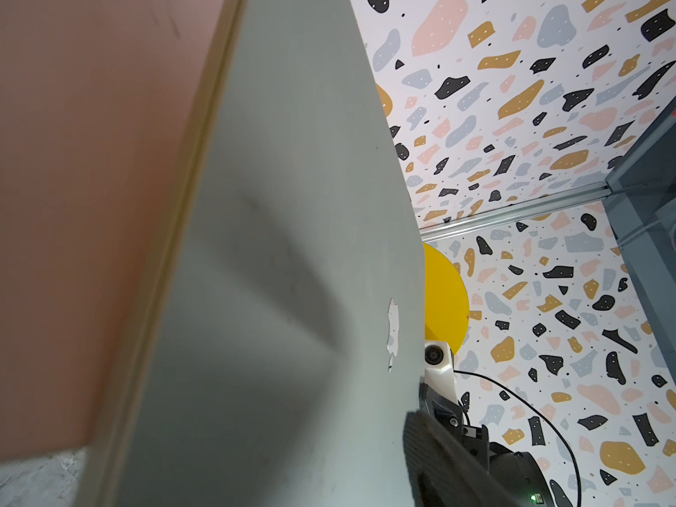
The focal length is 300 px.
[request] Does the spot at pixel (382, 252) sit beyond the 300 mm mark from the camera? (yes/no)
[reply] no
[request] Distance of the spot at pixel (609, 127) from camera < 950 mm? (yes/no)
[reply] yes
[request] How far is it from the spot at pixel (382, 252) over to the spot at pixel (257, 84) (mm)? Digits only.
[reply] 114
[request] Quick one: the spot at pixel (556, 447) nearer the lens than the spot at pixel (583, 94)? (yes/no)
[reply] no
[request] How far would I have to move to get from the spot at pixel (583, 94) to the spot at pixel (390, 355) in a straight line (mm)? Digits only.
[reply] 505
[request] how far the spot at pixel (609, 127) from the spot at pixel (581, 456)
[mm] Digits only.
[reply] 560
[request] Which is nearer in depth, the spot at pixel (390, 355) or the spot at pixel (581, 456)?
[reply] spot at pixel (390, 355)
